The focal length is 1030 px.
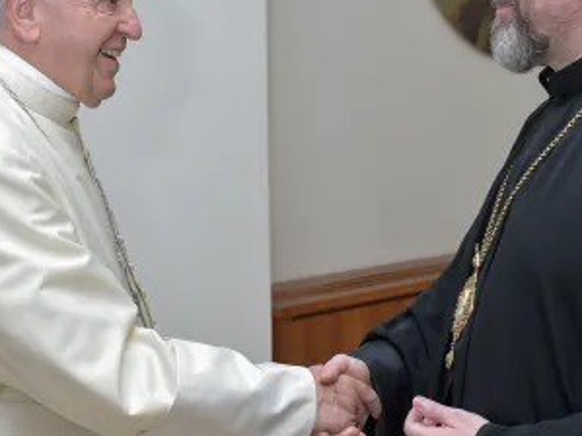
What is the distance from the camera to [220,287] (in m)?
3.42

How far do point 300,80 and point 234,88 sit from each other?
36.6 inches

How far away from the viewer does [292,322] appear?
378 cm

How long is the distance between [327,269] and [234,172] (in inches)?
44.4

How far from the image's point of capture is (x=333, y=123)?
14.3 feet

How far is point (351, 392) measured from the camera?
191 centimetres

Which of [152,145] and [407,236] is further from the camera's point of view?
[407,236]

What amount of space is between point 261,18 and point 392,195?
149cm

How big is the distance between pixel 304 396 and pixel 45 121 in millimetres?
669

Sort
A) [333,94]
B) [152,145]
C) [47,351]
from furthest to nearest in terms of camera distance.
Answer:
[333,94] > [152,145] > [47,351]

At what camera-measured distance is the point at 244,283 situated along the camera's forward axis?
11.4 feet

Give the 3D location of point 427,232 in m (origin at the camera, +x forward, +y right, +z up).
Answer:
(4.77, 0.63, -0.07)

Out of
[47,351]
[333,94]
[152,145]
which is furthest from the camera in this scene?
[333,94]

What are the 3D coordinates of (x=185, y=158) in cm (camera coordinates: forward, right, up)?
(324, -33, 19)

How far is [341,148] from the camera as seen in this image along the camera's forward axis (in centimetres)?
439

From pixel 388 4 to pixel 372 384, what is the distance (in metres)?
2.81

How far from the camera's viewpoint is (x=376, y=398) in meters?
1.95

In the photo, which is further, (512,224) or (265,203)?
(265,203)

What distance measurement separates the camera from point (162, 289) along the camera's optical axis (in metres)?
3.29

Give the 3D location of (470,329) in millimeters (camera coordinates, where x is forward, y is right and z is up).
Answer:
(1703, 295, -184)

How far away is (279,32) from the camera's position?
161 inches

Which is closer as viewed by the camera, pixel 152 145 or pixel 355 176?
pixel 152 145

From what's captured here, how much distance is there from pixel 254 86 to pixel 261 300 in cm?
73
